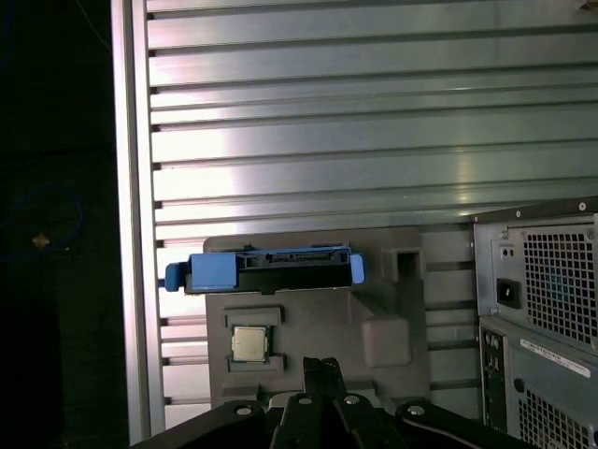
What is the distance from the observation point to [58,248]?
1.213 metres

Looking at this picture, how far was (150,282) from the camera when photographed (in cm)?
37.5

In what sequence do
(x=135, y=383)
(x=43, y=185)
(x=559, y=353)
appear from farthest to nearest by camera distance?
1. (x=43, y=185)
2. (x=135, y=383)
3. (x=559, y=353)

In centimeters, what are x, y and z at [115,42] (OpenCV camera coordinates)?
(-19.3, -19.5, 38.3)

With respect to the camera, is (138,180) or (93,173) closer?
(138,180)

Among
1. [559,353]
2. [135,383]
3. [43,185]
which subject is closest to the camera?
[559,353]

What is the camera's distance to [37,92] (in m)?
1.230

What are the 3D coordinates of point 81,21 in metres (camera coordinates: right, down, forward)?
(-0.739, -0.705, 1.241)

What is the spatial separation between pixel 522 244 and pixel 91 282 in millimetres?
1266

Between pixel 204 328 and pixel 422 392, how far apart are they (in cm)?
22.8

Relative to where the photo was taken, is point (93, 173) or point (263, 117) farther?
point (93, 173)

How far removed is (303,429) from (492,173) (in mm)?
364

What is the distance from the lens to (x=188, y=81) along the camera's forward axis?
0.382 m

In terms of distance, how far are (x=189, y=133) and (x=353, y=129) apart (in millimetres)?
170

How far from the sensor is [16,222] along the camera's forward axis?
3.984ft

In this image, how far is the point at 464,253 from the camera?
1.230ft

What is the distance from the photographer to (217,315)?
1.205 feet

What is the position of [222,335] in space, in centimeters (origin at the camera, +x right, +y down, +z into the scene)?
(-7.6, 10.5, 36.5)

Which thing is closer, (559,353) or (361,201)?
(559,353)

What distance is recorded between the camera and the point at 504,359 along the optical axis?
1.035 feet

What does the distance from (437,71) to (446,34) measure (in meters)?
0.041

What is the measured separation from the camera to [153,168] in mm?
382

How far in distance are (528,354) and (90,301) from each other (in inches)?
50.15
